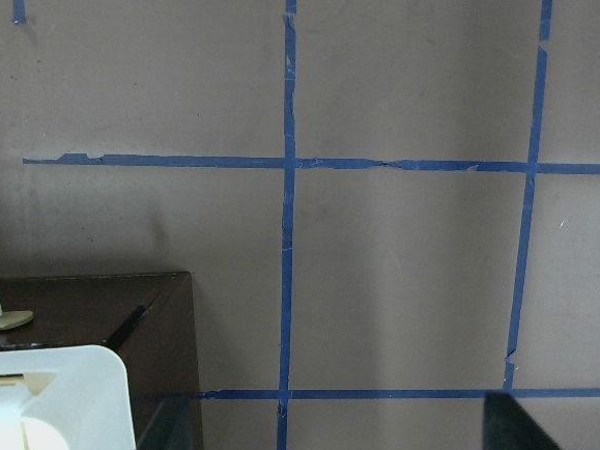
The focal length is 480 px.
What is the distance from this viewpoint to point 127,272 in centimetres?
47.1

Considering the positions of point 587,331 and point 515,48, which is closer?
point 515,48

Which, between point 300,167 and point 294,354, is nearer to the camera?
point 300,167

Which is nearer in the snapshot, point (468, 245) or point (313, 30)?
point (313, 30)

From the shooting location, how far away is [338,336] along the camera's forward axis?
19.35 inches

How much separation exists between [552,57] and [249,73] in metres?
0.288

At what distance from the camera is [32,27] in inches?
16.94

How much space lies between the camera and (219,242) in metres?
0.470

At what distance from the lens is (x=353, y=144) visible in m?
0.460

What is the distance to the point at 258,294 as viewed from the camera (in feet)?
1.577

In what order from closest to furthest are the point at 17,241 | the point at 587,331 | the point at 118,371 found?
the point at 118,371
the point at 17,241
the point at 587,331

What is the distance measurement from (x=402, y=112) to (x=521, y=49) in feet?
0.415

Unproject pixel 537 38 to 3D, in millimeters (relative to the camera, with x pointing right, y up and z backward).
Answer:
(224, 175, -451)

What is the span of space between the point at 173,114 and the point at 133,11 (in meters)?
0.096

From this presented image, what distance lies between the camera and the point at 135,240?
0.466 meters

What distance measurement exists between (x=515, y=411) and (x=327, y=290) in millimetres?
356

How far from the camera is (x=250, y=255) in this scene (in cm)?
47.4

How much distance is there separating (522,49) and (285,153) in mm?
245

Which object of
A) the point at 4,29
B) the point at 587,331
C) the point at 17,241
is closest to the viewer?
the point at 4,29

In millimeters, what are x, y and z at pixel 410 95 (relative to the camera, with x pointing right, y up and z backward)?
(105, 122, -455)

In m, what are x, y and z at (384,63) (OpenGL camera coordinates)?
(0.079, 0.151, -0.449)

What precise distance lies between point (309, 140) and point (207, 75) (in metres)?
0.111

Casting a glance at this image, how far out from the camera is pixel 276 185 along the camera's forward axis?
18.24 inches
